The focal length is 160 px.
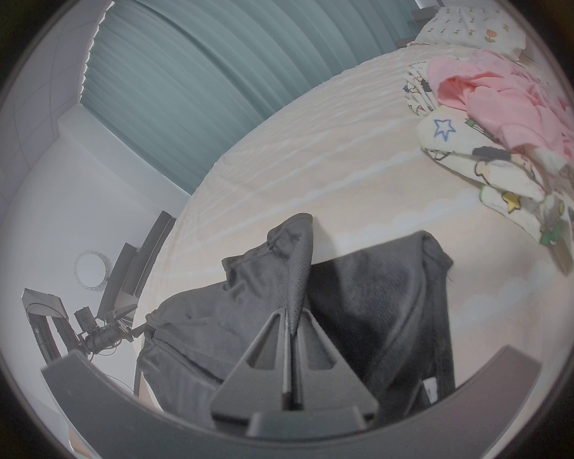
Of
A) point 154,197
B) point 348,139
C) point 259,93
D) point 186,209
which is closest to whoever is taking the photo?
point 348,139

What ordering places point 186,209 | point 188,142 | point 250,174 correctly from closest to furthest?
1. point 250,174
2. point 186,209
3. point 188,142

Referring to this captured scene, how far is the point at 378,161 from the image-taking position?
15.2cm

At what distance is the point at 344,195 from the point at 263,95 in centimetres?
143.6

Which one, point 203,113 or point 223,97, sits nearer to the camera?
point 223,97

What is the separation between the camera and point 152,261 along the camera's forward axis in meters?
1.558

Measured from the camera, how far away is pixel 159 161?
5.629ft

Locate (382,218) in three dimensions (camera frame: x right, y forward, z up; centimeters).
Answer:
(8.1, 11.9, 0.9)

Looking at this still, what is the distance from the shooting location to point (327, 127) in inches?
10.89

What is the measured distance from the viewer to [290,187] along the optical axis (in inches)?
9.08

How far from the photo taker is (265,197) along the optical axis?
0.259 meters

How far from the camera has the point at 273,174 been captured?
11.59 inches

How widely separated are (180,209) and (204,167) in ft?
2.747

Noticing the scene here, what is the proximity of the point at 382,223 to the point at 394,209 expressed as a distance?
17mm

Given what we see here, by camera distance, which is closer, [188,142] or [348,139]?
[348,139]

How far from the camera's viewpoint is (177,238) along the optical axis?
565mm

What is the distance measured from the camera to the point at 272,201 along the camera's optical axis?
0.239m

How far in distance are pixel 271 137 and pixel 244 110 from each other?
3.561ft

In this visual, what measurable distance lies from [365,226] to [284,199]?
5.02 inches

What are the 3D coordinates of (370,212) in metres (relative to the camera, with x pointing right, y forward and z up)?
(0.075, 0.130, 0.016)

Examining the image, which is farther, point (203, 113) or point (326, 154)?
point (203, 113)

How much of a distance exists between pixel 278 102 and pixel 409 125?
4.454 feet

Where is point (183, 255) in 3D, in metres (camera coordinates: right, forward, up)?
(-0.290, 0.386, -0.073)
